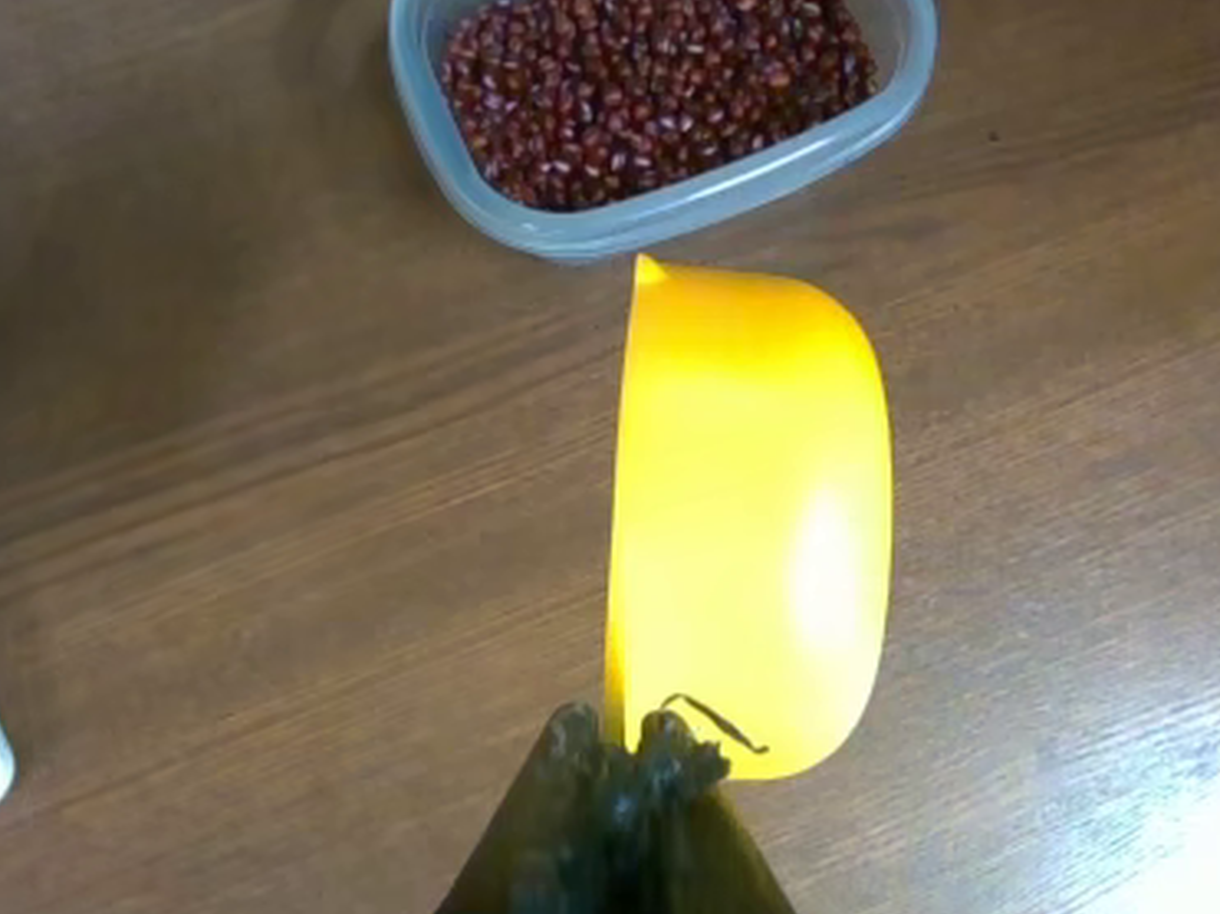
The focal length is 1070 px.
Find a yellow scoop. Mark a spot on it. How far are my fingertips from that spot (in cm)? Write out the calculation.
Where the fingertips would meet: pixel (626, 763), depth: about 9.5 cm
Yellow scoop: pixel (751, 547), depth: about 9.5 cm
Ahead = object depth - fingertip depth = 9.5 - 9.5 = 0.0 cm
Right of the fingertips: about 1.1 cm
Down from the fingertips: about -1.9 cm
Distance = sqrt(ahead^2 + right^2 + down^2) = sqrt(0.0^2 + 1.1^2 + (-1.9)^2) = 2.2 cm
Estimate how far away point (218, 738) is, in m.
0.339
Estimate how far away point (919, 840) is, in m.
0.336
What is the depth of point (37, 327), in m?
0.372
